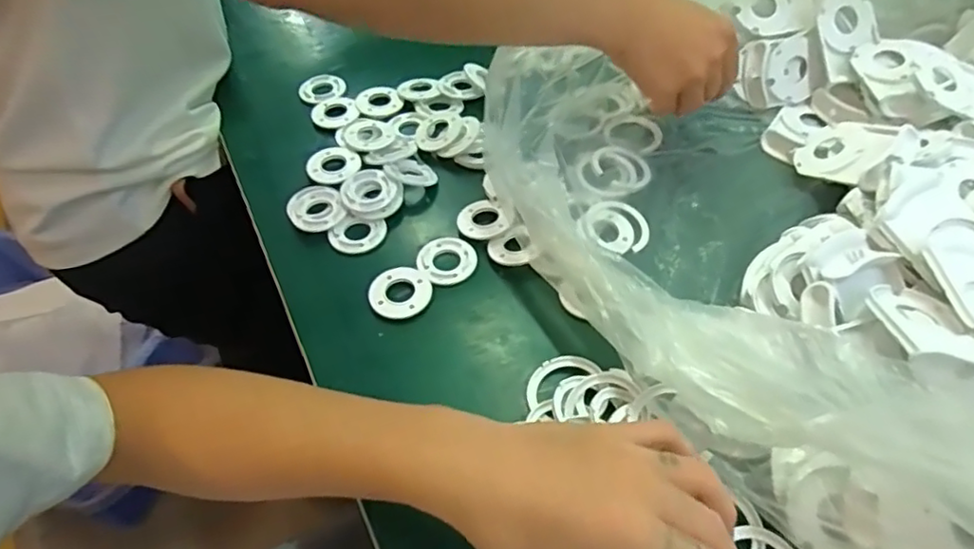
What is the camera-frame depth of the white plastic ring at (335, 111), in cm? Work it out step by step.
Edges: (312, 121), (355, 106)
Real span across the view ≈ 4.3 cm
Span in pixels = √((355 − 312)² + (121 − 106)²) = 46 px
Focal length ≈ 620 px
Distance = focal length × real span / span in pixels = 620 × 4.3 / 46 = 58.0 cm
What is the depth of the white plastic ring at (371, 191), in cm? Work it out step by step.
Edges: (339, 194), (402, 194)
Real span across the view ≈ 5.1 cm
Span in pixels = 402 − 339 = 63 px
Distance = focal length × real span / span in pixels = 620 × 5.1 / 63 = 50.2 cm
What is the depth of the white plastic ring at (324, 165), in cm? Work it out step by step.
Edges: (305, 165), (361, 165)
Real span across the view ≈ 4.7 cm
Span in pixels = 361 − 305 = 56 px
Distance = focal length × real span / span in pixels = 620 × 4.7 / 56 = 52.0 cm
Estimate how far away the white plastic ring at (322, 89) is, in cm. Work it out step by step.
Edges: (298, 95), (345, 81)
Real span across the view ≈ 4.7 cm
Span in pixels = √((345 − 298)² + (95 − 81)²) = 49 px
Distance = focal length × real span / span in pixels = 620 × 4.7 / 49 = 59.5 cm
